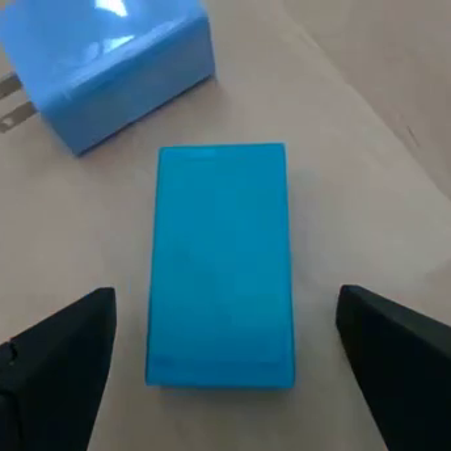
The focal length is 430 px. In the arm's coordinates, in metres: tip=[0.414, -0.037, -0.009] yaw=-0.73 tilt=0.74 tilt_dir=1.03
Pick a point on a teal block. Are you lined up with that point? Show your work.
Teal block: pixel (220, 269)
Spot straight below the gripper: (233, 307)
Error right in the picture ~ -0.002 m
Error up in the picture ~ 0.007 m
Picture right, in the arm's axes = (cos(yaw), sin(yaw)) = (cos(-0.73), sin(-0.73)) = (0.745, -0.667)
Picture up, in the arm's axes = (-sin(yaw), cos(yaw)) = (0.667, 0.745)
Move = error right * picture right + error up * picture up = -0.002 * (0.745, -0.667) + 0.007 * (0.667, 0.745) = (0.003, 0.007) m
New position = tip + move = (0.414, -0.037) + (0.003, 0.007) = (0.417, -0.030) m
Length of the move = sqrt(0.003**2 + 0.007**2) = 0.008 m
Lined up (within 0.02 m)? 0.008 < 0.02, so yes
